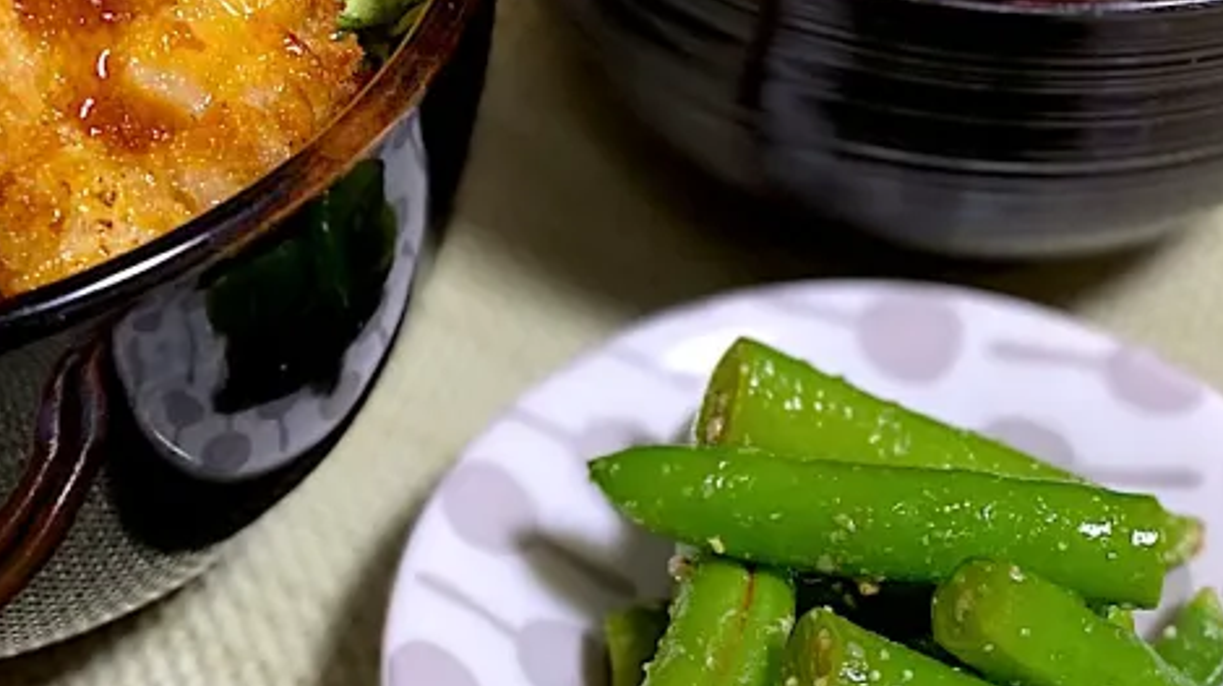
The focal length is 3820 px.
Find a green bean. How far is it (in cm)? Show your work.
Position in the image: (895, 517)
Endpoints: (590, 476), (1195, 538)
Apparent size = sqrt((1195 - 590)^2 + (538 - 476)^2) = 608 px
Actual size ≈ 6.2 cm
Distance from the camera = focal length * actual size / apparent size = 3820 * 6.2 / 608 = 39.0 cm
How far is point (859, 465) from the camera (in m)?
0.399
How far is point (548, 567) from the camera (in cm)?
41.0
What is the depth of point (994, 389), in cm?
42.8
